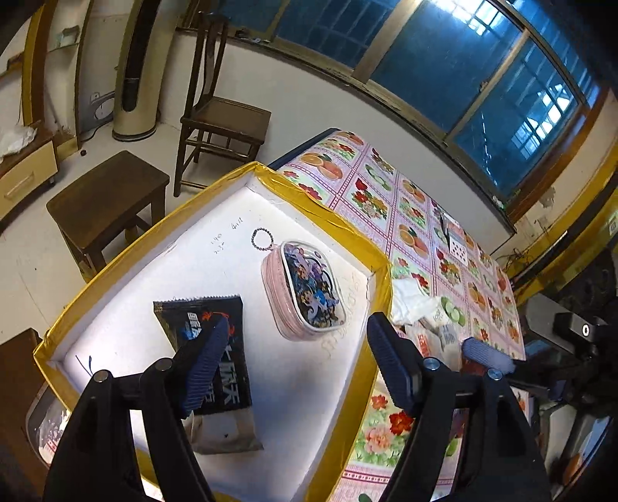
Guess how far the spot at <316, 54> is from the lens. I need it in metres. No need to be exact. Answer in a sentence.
In camera coordinates, the spot at <316, 54> has a depth of 1.07 metres.

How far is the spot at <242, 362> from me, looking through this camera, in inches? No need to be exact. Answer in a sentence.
From the lens, the spot at <242, 362> is about 6 inches away.

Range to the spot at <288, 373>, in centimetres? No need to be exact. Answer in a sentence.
Measured from the camera, the spot at <288, 373> is 20 centimetres away.

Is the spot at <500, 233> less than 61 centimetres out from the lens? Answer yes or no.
No

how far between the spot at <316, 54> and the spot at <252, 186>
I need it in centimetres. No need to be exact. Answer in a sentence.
As the crow flies, the spot at <316, 54> to the spot at <252, 186> is 137 centimetres.

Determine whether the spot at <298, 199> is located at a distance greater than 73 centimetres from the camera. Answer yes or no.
No

